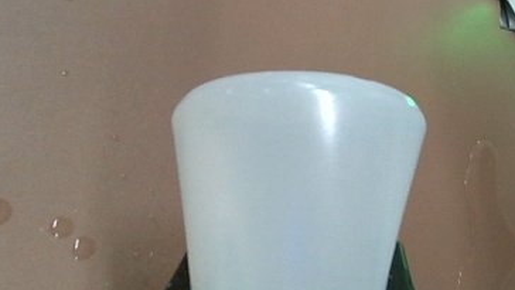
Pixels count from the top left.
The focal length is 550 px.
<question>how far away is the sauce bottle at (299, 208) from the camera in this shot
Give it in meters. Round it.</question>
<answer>Around 0.12 m.</answer>
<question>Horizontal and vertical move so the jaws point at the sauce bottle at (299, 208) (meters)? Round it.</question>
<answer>It needs 0.00 m right and 0.03 m up.</answer>
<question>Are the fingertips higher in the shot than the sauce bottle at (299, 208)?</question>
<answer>No.</answer>
